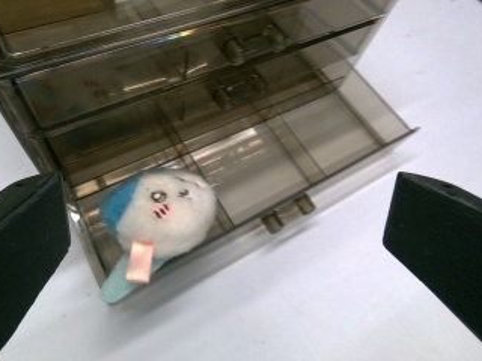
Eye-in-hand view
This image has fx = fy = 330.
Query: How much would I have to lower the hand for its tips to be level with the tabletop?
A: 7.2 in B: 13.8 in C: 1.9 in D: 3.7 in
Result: D
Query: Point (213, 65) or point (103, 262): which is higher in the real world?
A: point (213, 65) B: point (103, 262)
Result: A
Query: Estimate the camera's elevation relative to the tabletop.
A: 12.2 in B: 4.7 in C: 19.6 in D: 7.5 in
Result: D
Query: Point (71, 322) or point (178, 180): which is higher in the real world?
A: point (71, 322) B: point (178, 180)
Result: B
